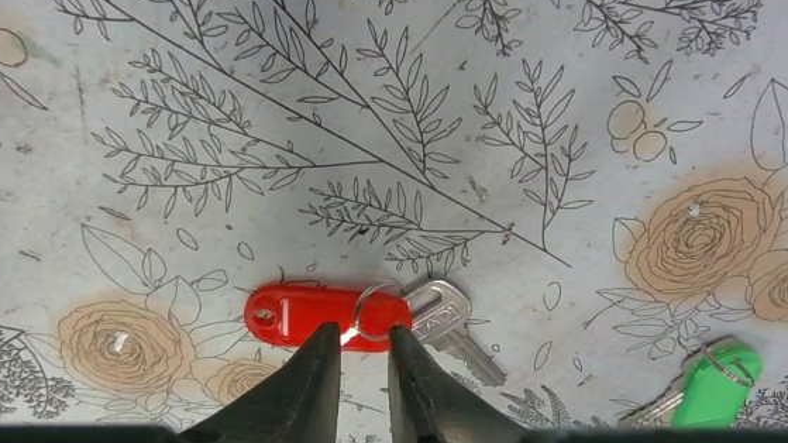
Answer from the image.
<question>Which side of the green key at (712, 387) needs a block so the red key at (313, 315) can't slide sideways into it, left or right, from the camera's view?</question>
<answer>left</answer>
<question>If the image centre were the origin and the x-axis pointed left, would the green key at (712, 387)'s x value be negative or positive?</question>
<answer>negative</answer>
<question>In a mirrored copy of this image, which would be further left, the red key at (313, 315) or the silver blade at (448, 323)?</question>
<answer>the silver blade</answer>
